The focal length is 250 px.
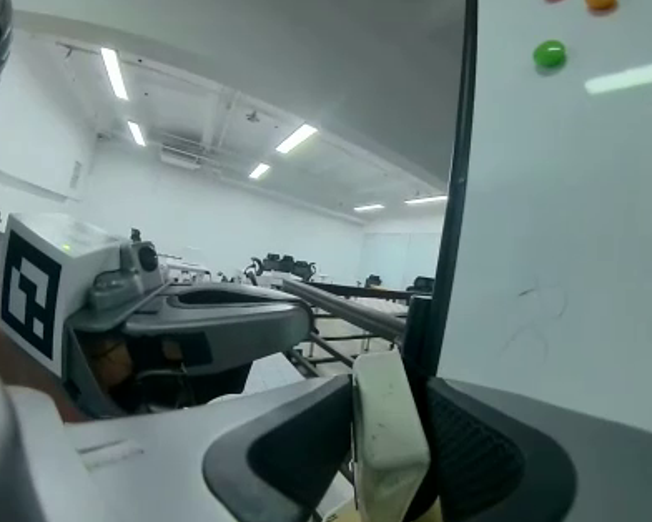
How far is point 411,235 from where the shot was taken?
17.550 feet

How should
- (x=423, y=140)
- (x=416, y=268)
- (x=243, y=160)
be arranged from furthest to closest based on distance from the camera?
(x=243, y=160) > (x=416, y=268) > (x=423, y=140)

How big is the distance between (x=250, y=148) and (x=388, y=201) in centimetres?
346.3

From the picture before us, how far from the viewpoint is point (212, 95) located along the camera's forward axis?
377.9 cm

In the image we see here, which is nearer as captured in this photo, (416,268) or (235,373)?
(235,373)

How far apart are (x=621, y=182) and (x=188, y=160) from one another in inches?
273.26

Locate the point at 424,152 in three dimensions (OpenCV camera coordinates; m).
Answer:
(0.865, -1.016, 2.058)

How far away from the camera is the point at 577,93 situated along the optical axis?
0.10 m

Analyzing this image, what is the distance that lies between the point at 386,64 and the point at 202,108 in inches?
152.72

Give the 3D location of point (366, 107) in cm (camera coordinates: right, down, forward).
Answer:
(27.1, -123.4, 181.3)

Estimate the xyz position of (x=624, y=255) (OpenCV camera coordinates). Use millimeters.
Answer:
(167, -3, 79)

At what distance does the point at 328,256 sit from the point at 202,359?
6.35 meters

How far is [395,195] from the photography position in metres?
5.47

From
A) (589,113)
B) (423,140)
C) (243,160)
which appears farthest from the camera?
(243,160)

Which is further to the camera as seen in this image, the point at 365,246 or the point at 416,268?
the point at 365,246

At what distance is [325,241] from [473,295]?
6.28 meters

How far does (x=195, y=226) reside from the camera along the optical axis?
5.77 m

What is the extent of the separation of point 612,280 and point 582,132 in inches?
4.24

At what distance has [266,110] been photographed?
151.76 inches

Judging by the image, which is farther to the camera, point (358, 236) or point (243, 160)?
point (358, 236)

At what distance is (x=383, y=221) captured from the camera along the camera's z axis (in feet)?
19.60

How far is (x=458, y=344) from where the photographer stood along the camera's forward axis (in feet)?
0.60

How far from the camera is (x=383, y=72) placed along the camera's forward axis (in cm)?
178.7
